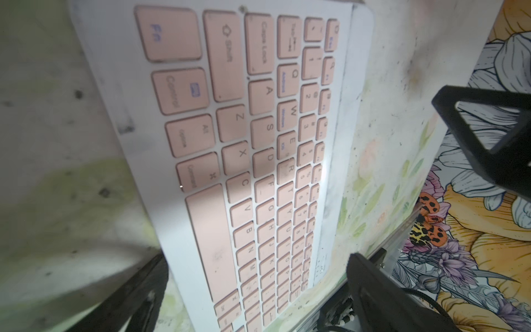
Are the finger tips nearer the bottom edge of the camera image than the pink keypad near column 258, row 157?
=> yes
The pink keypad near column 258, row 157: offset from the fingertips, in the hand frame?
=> left 0.001 m, up 0.040 m and forward 0.035 m
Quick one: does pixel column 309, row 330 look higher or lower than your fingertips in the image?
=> lower
